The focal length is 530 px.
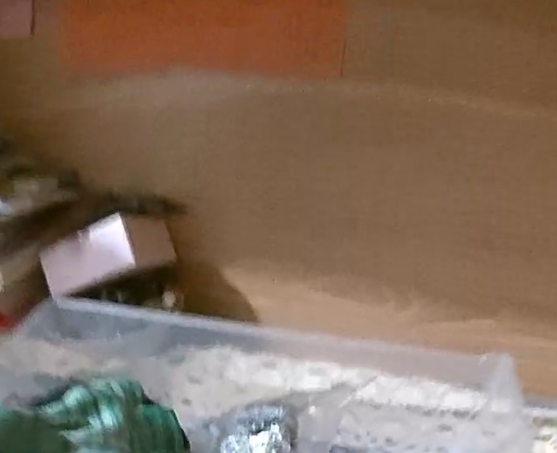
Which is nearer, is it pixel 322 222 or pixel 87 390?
pixel 87 390

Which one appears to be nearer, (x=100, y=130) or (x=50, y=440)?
(x=50, y=440)

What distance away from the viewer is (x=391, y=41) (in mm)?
316

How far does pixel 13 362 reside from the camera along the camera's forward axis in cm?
24.1

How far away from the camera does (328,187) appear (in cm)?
35.8

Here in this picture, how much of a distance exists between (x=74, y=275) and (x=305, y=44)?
212mm

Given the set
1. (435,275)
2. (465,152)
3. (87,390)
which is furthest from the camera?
(435,275)

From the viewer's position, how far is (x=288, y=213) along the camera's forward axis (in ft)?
1.215

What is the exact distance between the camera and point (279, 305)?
39.5 cm

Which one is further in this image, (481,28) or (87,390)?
(481,28)

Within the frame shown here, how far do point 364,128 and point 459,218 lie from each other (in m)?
0.087

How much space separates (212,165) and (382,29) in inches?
5.89

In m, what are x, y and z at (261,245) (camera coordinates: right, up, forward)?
(-0.012, -0.014, 0.383)

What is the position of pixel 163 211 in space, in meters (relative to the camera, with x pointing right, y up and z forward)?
(-0.084, 0.012, 0.383)

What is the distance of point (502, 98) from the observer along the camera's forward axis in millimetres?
310

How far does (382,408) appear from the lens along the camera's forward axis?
306 mm

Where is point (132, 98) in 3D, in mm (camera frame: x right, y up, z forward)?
(-105, 96, 368)

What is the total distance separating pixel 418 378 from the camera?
252 millimetres

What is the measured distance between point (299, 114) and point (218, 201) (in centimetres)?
8.7

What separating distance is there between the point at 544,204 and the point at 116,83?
12.14 inches

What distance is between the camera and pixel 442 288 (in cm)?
36.0

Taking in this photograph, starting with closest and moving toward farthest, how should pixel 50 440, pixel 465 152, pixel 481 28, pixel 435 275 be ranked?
1. pixel 50 440
2. pixel 481 28
3. pixel 465 152
4. pixel 435 275

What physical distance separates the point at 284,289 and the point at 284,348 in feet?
0.433
